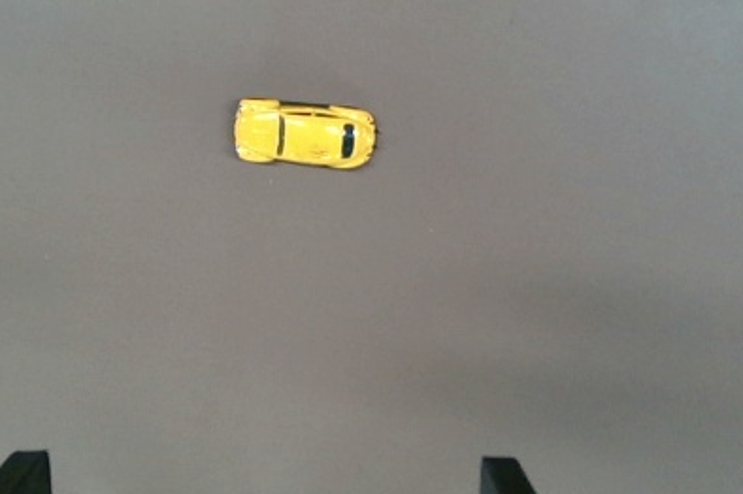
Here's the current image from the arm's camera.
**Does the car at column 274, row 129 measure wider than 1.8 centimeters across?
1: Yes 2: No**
1

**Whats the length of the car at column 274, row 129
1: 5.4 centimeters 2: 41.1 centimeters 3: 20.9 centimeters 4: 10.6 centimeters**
4

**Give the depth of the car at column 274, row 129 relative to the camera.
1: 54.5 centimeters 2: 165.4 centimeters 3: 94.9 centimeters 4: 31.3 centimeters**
1

